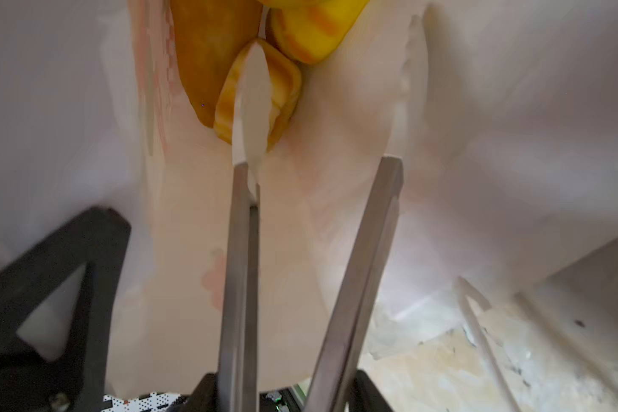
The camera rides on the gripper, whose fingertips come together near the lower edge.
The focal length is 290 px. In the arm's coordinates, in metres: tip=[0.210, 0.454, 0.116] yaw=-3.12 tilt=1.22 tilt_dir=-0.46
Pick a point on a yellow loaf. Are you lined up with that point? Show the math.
Yellow loaf: at (284, 74)
Where the gripper would land, going straight down: (477, 341)
Offset right in the picture ~ -0.120 m
Offset up in the picture ~ 0.163 m
Picture right, in the arm's axes = (cos(yaw), sin(yaw)) = (cos(-3.12), sin(-3.12)) = (-1.000, -0.022)
Picture up, in the arm's axes = (-sin(yaw), cos(yaw)) = (0.022, -1.000)
Move = offset right * picture right + offset up * picture up = -0.120 * (-1.000, -0.022) + 0.163 * (0.022, -1.000) = (0.124, -0.160) m
Goal = tip + move = (0.210, 0.454) + (0.124, -0.160) = (0.334, 0.294) m
Distance to move = sqrt(0.124**2 + (-0.160)**2) = 0.202 m
Lined up (within 0.02 m)? 0.202 >= 0.02, so no
